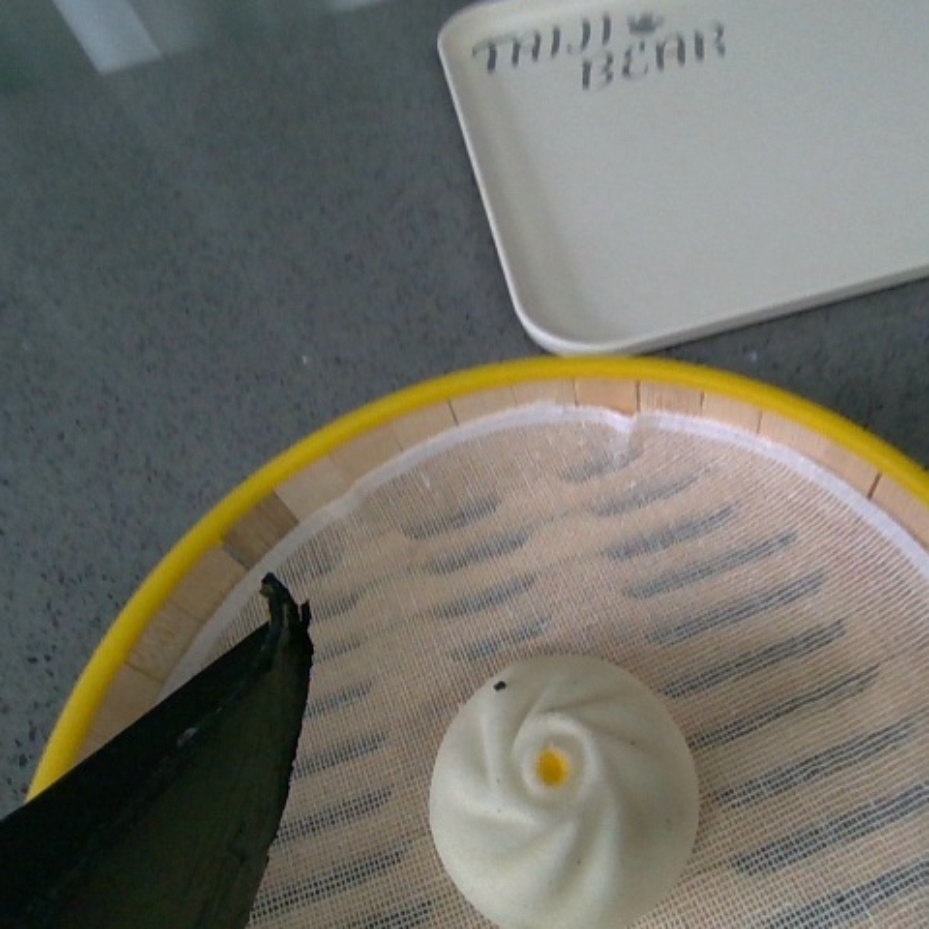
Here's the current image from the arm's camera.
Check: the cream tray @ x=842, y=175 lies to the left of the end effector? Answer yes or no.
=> no
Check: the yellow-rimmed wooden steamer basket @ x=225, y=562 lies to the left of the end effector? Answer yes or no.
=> yes
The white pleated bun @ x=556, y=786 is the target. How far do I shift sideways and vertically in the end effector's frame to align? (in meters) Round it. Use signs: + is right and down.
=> -0.01, 0.06
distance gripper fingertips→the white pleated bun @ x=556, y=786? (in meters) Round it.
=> 0.06
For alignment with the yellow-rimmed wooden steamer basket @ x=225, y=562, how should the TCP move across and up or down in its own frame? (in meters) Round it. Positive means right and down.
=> -0.09, 0.05
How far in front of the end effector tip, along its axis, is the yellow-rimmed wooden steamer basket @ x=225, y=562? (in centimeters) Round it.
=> 8
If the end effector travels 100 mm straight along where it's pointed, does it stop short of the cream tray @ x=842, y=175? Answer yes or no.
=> yes
